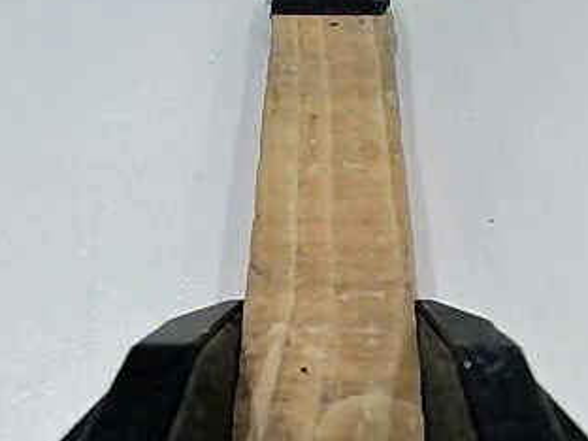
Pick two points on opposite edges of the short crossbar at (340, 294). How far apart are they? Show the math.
Real size ≈ 2.9 cm
Opposite edges: (245, 294), (415, 294)
Apparent size = 415 − 245 = 170 px
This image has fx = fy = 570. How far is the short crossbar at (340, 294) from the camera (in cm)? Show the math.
Distance = focal length × real size ÷ apparent size = 570 × 2.9 ÷ 170 = 9.7 cm
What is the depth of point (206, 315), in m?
0.092
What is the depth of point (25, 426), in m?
0.092
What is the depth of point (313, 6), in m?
0.132
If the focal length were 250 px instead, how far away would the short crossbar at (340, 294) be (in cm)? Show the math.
Distance = focal length × real size ÷ apparent size = 250 × 2.9 ÷ 170 = 4.3 cm
